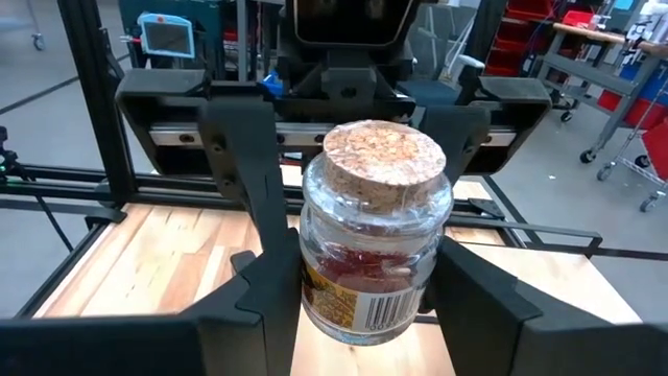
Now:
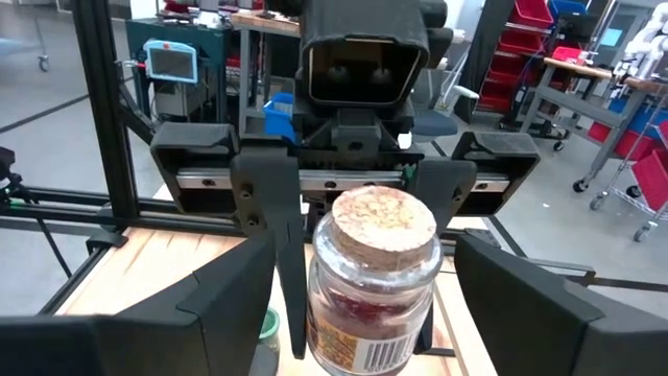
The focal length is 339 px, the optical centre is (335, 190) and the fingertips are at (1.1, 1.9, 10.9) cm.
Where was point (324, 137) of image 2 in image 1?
[313, 83]
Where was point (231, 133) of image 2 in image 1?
[207, 79]
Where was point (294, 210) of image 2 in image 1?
[273, 164]
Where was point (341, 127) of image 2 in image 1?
[332, 70]
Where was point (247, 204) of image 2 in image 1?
[221, 159]
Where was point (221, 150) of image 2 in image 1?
[200, 103]
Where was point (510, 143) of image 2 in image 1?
[519, 88]
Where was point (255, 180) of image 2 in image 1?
[227, 130]
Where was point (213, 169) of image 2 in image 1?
[191, 124]
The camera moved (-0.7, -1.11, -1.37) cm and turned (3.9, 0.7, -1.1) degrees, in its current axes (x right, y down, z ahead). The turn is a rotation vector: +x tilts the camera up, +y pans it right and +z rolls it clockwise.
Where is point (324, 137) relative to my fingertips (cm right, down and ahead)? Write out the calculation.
In image 1: (313, 83)
Lens distortion: small
Without the rotation = (313, 83) rotated by (-3.9, -0.7, 1.1) degrees = (311, 107)
Shift in y = 107 - 137 = -30 px
Pixels from centre = 107 - 190 = -83 px
Depth = (focal length · move down - pixels from centre · move ahead) / shift = (339 · (-1.11) - (-83) · (-1.37)) / (-30) = (-376.29 - 113.71) / (-30) = -490 / (-30) = 16.3 cm
Right of the camera = (x - centre x) · depth / focal length = (324 - 335) · 16.3 / 339 = -0.5 cm
Down from the camera = (y - centre y) · depth / focal length = (137 - 190) · 16.3 / 339 = -2.5 cm
From the fingertips = (right, down, depth) - fingertips = (-0.5, -2.5, 16.3) - (1.1, 1.9, 10.9) = (-1.6, -4.4, 5.4) cm
Between the fingers? no
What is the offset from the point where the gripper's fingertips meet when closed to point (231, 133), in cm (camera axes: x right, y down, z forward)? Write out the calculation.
In image 1: (207, 79)
Lens distortion: small
Without the rotation = (207, 79) rotated by (-3.9, -0.7, 1.1) degrees = (207, 101)
Shift in y = 101 - 133 = -32 px
Pixels from centre = 101 - 190 = -89 px
Depth = (focal length · move down - pixels from centre · move ahead) / shift = (339 · (-1.11) - (-89) · (-1.37)) / (-32) = (-376.29 - 121.93) / (-32) = -498.22 / (-32) = 15.6 cm
Right of the camera = (x - centre x) · depth / focal length = (231 - 335) · 15.6 / 339 = -4.8 cm
Down from the camera = (y - centre y) · depth / focal length = (133 - 190) · 15.6 / 339 = -2.6 cm
From the fingertips = (right, down, depth) - fingertips = (-4.8, -2.6, 15.6) - (1.1, 1.9, 10.9) = (-5.9, -4.5, 4.7) cm
Between the fingers? no
